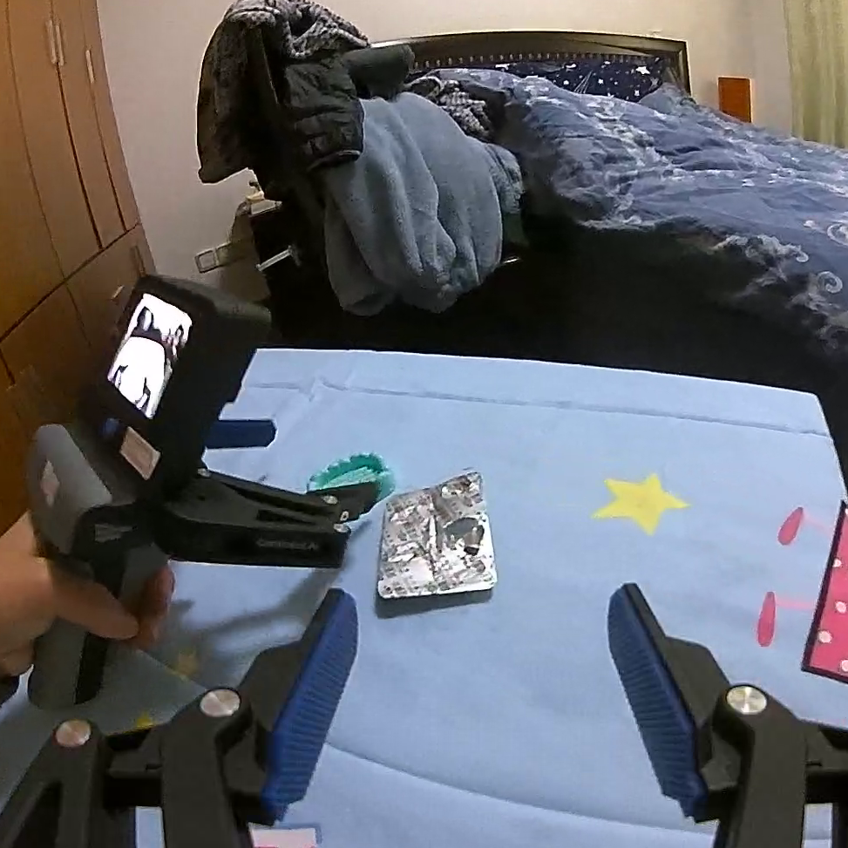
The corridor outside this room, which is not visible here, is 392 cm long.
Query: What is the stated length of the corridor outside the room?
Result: 392 cm
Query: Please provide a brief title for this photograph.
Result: Grippers Above a Blue Cloth
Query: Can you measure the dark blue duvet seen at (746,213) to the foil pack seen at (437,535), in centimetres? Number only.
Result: 58
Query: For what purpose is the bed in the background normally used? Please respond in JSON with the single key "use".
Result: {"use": "sleeping"}
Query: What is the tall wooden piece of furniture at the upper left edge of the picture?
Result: A wardrobe
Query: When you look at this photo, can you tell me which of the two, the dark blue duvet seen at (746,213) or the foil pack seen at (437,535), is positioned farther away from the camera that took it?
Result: dark blue duvet
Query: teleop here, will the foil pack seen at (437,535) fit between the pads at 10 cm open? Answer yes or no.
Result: Yes
